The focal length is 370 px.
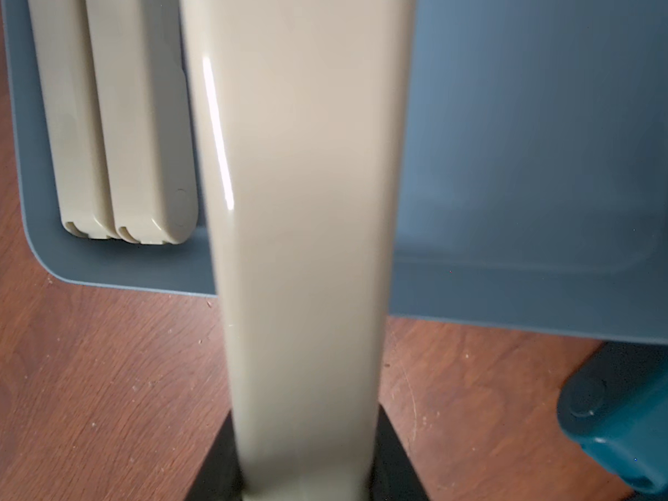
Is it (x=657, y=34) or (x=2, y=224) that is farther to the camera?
(x=2, y=224)

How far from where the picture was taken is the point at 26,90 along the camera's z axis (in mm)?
152

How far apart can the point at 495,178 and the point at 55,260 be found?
195 mm

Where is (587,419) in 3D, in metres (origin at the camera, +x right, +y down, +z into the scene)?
(0.089, 0.055, 0.140)

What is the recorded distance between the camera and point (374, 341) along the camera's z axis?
65 mm

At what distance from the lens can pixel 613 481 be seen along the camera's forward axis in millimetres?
167

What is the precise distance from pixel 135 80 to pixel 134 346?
14.0cm

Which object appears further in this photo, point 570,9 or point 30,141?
point 30,141

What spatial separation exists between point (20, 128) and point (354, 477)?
184 mm

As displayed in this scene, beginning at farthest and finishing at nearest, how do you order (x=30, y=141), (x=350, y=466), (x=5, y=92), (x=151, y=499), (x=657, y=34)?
(x=151, y=499)
(x=5, y=92)
(x=30, y=141)
(x=657, y=34)
(x=350, y=466)

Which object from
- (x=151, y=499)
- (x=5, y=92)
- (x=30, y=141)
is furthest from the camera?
(x=151, y=499)

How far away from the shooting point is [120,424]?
0.742ft

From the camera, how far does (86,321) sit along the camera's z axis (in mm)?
219

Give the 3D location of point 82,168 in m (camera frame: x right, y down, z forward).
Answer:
(-0.112, -0.034, 0.158)

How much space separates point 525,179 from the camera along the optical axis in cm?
14.9

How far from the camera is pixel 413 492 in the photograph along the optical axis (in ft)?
0.237

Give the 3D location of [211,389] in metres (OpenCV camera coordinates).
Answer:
(-0.068, 0.070, 0.206)

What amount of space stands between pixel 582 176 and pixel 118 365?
0.251 metres

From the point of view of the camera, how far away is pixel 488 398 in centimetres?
17.1

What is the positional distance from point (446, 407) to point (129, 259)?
161 mm

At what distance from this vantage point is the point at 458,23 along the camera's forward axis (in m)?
0.141

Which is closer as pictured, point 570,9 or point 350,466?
point 350,466

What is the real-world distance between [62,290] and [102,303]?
0.030 meters
